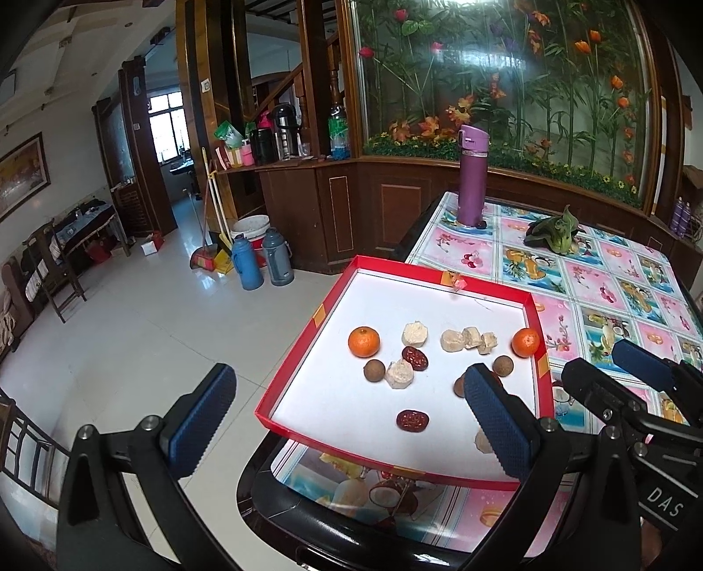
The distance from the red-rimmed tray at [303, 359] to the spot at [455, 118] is 1.31 metres.
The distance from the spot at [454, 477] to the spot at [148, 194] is 3.59 metres.
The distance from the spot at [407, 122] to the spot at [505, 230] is 1.00 metres.
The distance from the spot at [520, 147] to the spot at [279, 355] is 1.60 metres.
